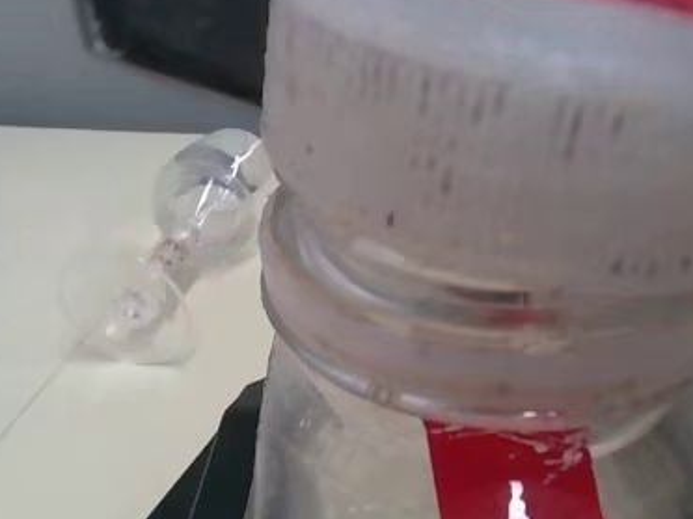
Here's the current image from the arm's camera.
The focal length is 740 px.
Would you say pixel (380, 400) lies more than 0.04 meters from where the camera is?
Yes.
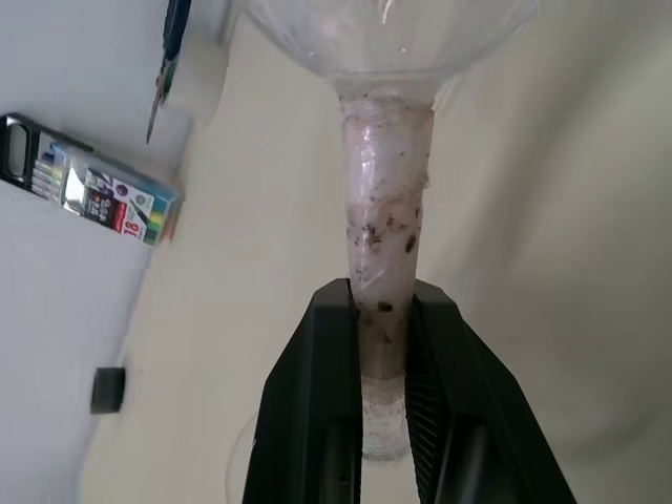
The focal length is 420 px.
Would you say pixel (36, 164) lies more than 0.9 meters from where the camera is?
No.
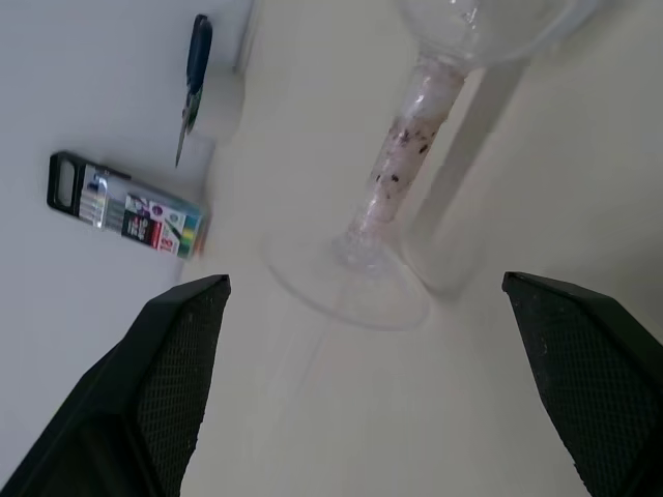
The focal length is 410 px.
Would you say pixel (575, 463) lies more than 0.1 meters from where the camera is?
No.
